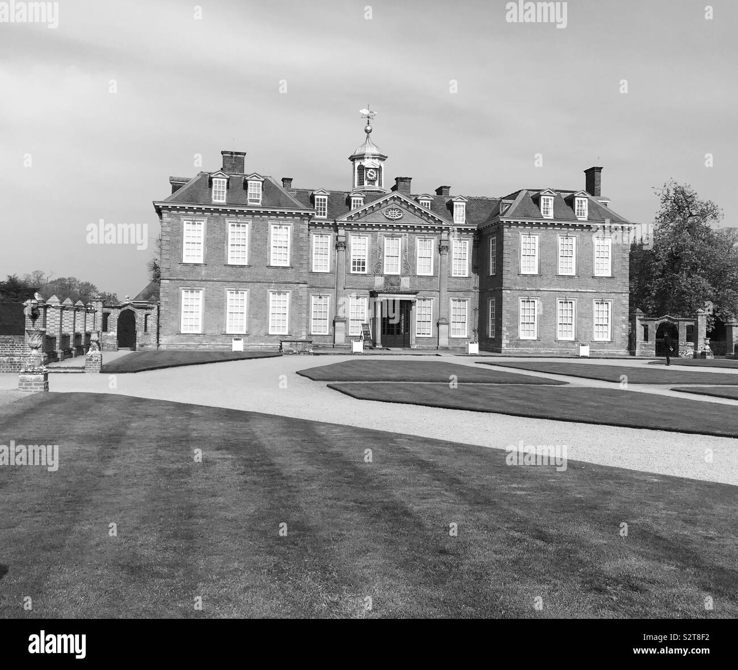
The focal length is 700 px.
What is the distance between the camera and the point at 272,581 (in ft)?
18.5

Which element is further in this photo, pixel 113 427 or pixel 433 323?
pixel 433 323

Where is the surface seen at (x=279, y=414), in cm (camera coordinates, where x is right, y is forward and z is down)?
(-199, 1559, 175)

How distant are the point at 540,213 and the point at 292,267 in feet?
56.6

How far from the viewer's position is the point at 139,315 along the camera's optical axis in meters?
43.2

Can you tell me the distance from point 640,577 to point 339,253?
4241 centimetres

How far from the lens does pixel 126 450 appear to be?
10727 millimetres

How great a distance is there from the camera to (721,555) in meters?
6.50

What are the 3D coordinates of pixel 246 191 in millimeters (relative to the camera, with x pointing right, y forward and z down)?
(-7744, 44406, -9067)

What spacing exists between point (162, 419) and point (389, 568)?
916cm

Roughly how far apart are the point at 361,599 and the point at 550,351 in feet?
145

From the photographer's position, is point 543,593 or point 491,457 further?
point 491,457

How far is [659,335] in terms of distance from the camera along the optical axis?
53.3 meters

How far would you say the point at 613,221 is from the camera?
48.1m

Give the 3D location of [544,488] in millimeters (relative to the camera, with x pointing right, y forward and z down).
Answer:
(2246, 9008, 1963)

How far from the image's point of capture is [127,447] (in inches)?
431

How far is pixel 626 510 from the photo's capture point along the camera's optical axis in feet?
26.2

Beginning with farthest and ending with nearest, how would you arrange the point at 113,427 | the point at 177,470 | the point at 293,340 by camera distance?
1. the point at 293,340
2. the point at 113,427
3. the point at 177,470

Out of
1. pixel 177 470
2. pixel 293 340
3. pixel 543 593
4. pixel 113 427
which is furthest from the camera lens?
pixel 293 340

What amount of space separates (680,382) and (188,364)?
63.8ft

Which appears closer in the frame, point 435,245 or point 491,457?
point 491,457

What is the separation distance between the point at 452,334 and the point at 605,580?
1723 inches

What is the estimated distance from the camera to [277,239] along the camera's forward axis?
44406 millimetres
